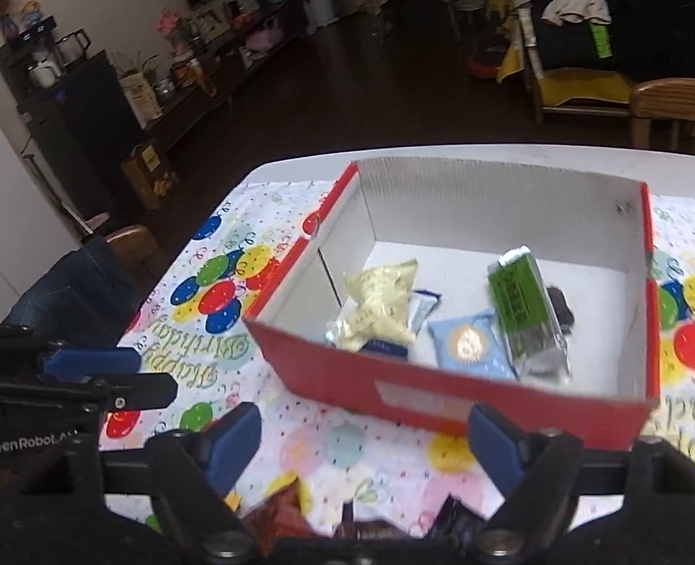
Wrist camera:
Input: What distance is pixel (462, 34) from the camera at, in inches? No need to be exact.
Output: 120 inches or so.
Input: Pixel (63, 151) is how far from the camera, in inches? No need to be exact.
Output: The depth is 79 inches.
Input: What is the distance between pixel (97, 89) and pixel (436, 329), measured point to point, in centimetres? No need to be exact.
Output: Approximately 233 centimetres.
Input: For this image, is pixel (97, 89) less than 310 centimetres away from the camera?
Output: Yep.
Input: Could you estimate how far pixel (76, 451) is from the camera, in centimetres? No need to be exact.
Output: 8 centimetres from the camera.
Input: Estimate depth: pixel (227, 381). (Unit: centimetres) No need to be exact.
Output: The depth is 43 centimetres.
